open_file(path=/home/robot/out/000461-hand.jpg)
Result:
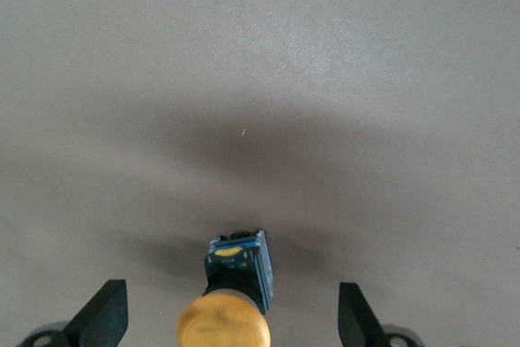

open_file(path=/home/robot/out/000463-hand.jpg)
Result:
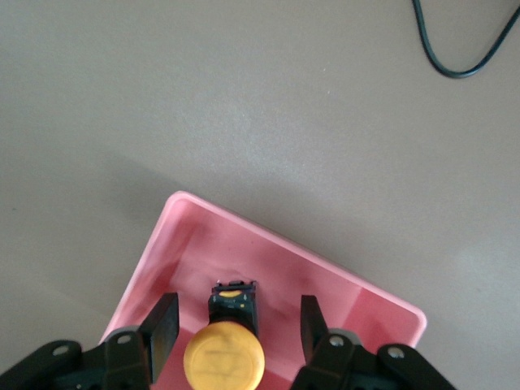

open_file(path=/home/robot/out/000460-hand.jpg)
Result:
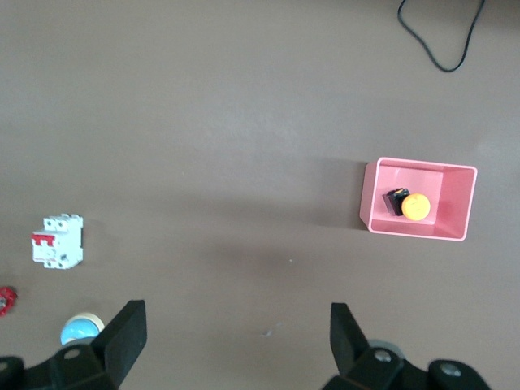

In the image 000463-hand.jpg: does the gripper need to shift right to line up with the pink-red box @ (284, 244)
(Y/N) Y
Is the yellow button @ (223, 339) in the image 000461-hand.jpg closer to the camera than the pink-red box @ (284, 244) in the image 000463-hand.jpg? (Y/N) Y
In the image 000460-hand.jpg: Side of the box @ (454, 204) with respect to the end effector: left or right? right
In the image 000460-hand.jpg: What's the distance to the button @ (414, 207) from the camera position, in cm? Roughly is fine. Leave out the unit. 44
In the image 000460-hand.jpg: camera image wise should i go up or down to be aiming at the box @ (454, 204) up
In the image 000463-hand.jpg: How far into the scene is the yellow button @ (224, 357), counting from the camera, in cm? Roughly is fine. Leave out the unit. 15
